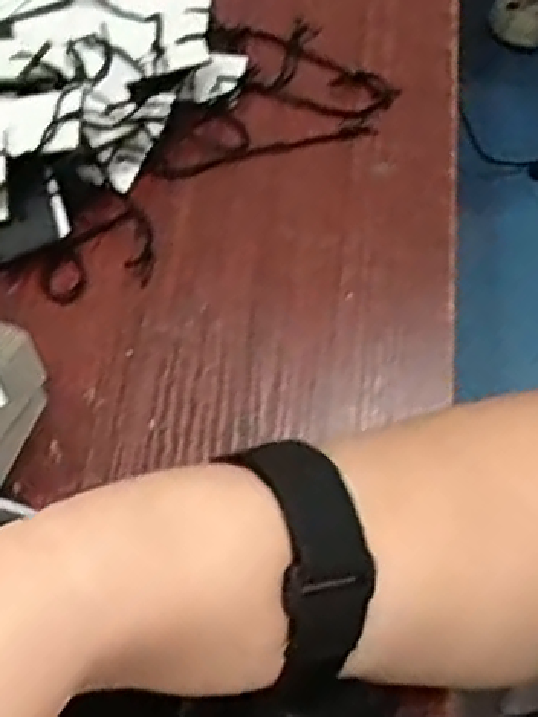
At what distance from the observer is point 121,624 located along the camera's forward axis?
217 millimetres

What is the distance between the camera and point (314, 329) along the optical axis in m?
0.404

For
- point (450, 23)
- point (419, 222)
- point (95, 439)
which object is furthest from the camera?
point (450, 23)

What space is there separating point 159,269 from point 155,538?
21.0 centimetres

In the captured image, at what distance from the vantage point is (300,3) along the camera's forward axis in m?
0.504

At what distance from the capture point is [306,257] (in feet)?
1.391

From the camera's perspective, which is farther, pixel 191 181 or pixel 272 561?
pixel 191 181

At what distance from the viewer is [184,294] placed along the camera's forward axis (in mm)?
412

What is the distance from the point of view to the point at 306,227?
1.420 feet

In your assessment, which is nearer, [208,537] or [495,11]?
[208,537]

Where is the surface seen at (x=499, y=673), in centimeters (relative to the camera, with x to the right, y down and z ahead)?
(7.2, 9.8, 29.8)

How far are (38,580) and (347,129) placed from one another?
310 mm

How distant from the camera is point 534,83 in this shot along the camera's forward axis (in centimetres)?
151.4

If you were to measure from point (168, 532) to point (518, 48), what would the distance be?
143.7 cm

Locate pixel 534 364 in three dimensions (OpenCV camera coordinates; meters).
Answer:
(0.385, 0.007, 1.359)

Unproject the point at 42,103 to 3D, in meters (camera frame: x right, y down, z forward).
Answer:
(-0.101, -0.114, 0.412)

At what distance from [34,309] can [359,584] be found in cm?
21.7

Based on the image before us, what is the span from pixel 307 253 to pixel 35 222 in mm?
122

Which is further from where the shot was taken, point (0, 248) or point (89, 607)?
point (0, 248)

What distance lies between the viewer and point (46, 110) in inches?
16.07

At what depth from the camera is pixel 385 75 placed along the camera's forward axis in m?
0.476

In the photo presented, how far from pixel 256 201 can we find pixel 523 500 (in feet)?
0.668

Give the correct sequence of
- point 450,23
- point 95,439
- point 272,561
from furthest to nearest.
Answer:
point 450,23, point 95,439, point 272,561
